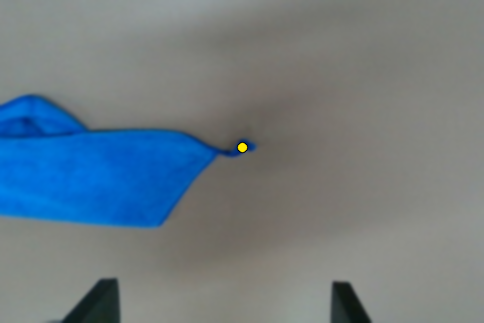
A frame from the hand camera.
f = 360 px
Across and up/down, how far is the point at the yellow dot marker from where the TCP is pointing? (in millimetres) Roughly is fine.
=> 2 mm right, 46 mm up
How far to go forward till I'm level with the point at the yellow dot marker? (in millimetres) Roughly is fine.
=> Approx. 206 mm
